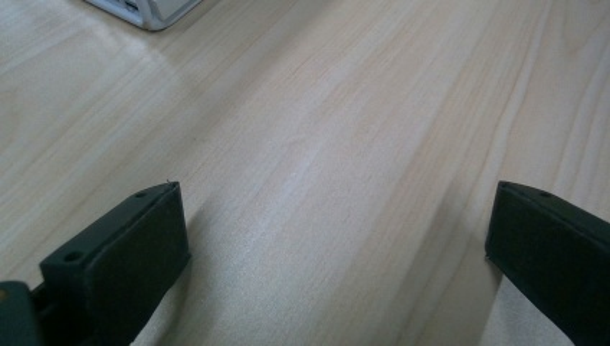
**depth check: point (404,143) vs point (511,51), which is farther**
point (511,51)

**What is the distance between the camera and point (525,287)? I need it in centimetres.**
about 8.3 cm

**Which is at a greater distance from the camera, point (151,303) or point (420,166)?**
point (420,166)

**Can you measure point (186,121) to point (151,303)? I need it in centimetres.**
about 10.0 cm

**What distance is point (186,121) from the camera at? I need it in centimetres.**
about 15.6 cm

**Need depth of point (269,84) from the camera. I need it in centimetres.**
about 16.7 cm

